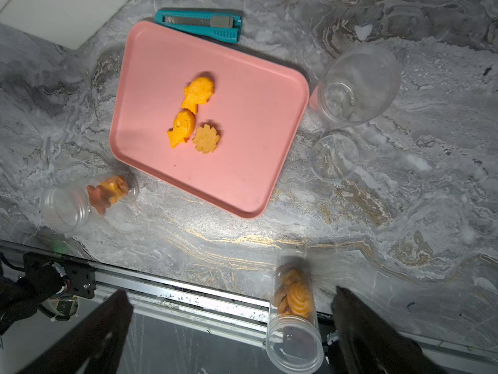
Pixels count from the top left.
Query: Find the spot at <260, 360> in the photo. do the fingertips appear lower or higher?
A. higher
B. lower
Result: A. higher
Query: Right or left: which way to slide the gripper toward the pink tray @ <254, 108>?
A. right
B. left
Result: A. right
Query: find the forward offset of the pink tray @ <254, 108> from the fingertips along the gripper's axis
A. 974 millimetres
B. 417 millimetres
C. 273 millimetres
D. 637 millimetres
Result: C. 273 millimetres
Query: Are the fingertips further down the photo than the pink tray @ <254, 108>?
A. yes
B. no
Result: A. yes
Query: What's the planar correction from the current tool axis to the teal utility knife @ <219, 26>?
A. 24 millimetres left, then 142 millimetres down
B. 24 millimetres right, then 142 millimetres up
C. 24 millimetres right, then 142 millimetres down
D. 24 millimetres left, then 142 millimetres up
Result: D. 24 millimetres left, then 142 millimetres up
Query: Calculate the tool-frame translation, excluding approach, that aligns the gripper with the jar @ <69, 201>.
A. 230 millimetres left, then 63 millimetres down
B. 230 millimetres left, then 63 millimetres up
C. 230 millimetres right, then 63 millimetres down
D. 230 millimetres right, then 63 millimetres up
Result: A. 230 millimetres left, then 63 millimetres down
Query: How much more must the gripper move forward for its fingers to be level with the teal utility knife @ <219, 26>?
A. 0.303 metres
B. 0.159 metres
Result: A. 0.303 metres
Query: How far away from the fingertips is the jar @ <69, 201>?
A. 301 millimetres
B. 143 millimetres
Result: A. 301 millimetres
